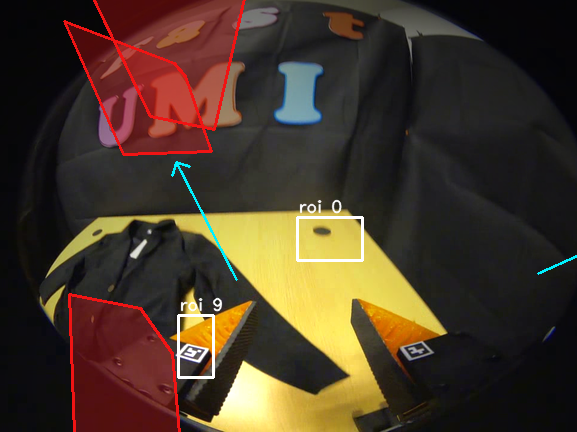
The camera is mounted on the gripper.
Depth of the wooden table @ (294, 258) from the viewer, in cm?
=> Somewhere near 44.1 centimetres.
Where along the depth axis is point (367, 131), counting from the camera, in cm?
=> Around 62.3 centimetres.
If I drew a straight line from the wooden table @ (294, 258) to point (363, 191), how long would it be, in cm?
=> Roughly 46.6 centimetres.
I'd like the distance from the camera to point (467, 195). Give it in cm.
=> Looks like 43.8 centimetres.
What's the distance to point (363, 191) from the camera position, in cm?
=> 73.7 centimetres.
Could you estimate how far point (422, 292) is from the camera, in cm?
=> Estimated at 62.4 centimetres.
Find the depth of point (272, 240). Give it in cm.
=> It's roughly 51.2 centimetres from the lens.
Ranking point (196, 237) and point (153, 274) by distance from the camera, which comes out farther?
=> Point (196, 237), I'd say.
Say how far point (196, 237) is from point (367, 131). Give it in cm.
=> Somewhere around 69.2 centimetres.
